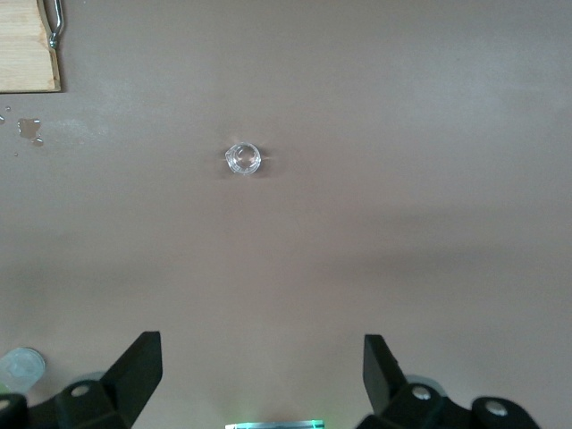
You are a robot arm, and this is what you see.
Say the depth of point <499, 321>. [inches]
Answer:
approx. 25.9in
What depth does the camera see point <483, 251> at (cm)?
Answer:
approx. 62.4cm
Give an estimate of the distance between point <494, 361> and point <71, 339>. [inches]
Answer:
approx. 31.8in
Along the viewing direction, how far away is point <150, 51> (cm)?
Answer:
approx. 52.5cm
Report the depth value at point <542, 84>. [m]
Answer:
approx. 0.563m
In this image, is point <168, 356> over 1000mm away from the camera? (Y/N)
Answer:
N
